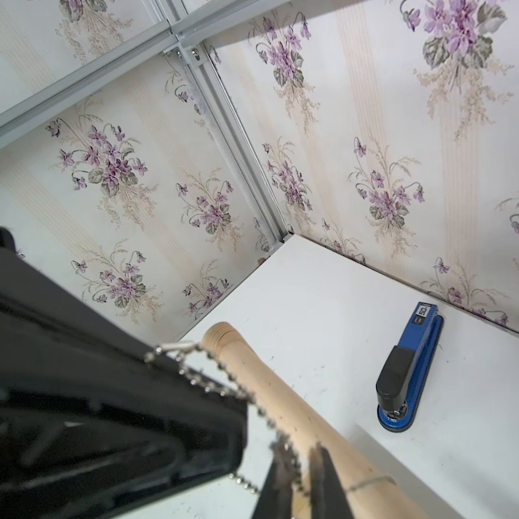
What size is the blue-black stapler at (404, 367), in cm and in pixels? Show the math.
Real size ≈ 15.2 cm
Edges: (386, 429), (424, 303)
Apparent size = sqrt((424 - 386)^2 + (429 - 303)^2) = 132 px
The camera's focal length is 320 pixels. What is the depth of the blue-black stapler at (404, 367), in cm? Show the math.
Distance = focal length * real size / apparent size = 320 * 15.2 / 132 = 36.8 cm
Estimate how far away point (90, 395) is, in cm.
6.5
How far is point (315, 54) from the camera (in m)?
0.388
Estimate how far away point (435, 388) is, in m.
0.381
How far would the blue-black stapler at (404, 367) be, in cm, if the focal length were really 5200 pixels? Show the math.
Distance = focal length * real size / apparent size = 5200 * 15.2 / 132 = 598.8 cm
